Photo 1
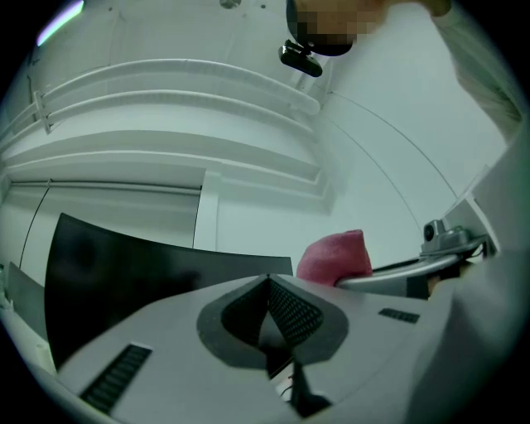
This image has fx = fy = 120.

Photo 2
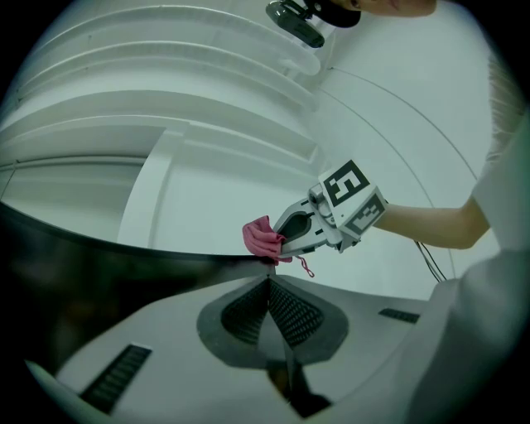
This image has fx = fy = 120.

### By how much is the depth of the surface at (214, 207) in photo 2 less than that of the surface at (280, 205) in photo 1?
16 inches

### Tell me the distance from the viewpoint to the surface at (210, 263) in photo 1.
9 inches

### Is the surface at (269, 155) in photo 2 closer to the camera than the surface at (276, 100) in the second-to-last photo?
yep

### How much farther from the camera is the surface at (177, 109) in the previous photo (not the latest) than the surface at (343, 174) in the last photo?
24 inches

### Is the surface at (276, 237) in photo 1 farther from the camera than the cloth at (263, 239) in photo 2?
yep

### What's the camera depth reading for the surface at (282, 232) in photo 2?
9 inches

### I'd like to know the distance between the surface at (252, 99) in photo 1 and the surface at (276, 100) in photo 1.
13 inches

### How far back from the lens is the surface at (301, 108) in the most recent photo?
37 inches

